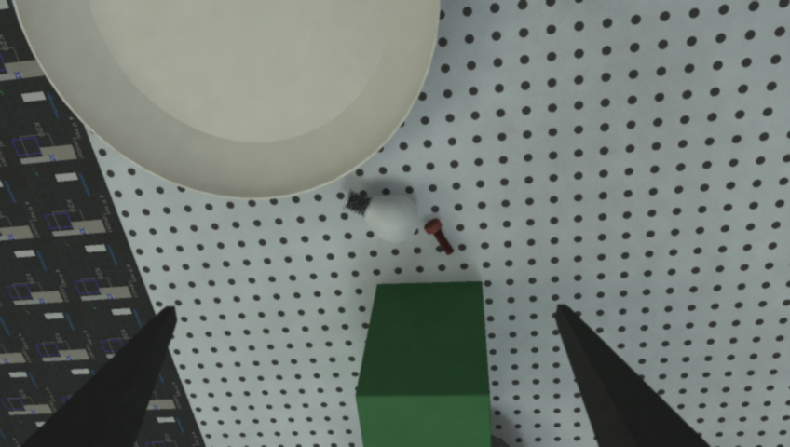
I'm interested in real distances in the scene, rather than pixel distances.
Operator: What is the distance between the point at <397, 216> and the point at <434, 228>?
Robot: 27 mm
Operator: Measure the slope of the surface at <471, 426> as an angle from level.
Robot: 0 deg
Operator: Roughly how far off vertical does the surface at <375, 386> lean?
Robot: 0 deg
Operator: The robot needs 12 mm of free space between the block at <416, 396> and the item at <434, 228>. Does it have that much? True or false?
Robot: true
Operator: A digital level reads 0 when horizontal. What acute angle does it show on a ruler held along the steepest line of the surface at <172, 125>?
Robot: 34 deg
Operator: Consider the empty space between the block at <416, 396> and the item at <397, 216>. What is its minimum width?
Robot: 36 mm
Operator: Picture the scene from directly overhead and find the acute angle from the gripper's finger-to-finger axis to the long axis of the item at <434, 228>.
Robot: 57 deg
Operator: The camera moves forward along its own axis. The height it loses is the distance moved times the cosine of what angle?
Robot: 29 deg
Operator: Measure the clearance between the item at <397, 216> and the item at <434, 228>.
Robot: 6 mm
